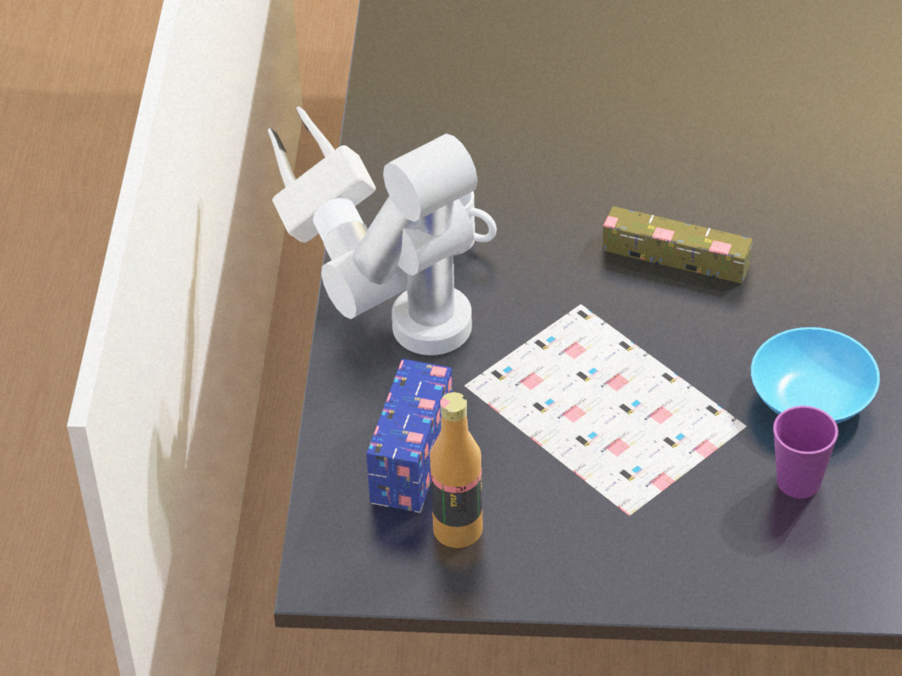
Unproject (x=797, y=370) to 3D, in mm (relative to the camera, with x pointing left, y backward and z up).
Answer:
(-445, -3081, -42)

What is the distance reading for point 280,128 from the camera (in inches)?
162.19

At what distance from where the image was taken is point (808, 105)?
3.441 m

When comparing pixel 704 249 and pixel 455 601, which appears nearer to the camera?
pixel 455 601

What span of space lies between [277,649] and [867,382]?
1.046 meters

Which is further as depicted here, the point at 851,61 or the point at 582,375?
the point at 851,61

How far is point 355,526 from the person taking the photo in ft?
9.611

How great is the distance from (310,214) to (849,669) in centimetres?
108.5

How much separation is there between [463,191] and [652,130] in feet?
1.827

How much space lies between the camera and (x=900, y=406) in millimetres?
3042

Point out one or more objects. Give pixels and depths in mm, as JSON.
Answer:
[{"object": "cup", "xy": [803, 449], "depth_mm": 2958}]

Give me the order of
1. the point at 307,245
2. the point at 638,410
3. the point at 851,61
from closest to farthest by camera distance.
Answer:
1. the point at 638,410
2. the point at 851,61
3. the point at 307,245

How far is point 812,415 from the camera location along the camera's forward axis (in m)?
2.920

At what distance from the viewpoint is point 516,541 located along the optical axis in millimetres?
2907

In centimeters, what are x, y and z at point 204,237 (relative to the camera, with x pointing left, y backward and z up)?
(34.5, -334.9, 14.0)

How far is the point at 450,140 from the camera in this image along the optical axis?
2.936 meters

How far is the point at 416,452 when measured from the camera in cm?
288.3

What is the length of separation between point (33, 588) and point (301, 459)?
84.7 centimetres
